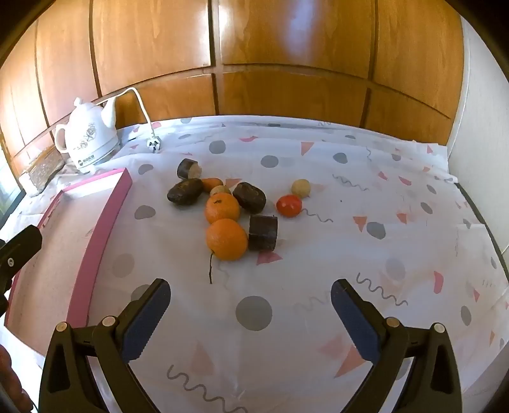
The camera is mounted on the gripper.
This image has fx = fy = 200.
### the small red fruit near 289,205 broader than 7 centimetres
No.

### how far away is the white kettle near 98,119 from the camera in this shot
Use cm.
It's 31.4 centimetres away.

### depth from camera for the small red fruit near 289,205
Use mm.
Around 225 millimetres.

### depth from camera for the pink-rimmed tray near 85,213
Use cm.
Depth: 23.8 centimetres.

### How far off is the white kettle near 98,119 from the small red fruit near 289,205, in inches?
The distance is about 18.8 inches.

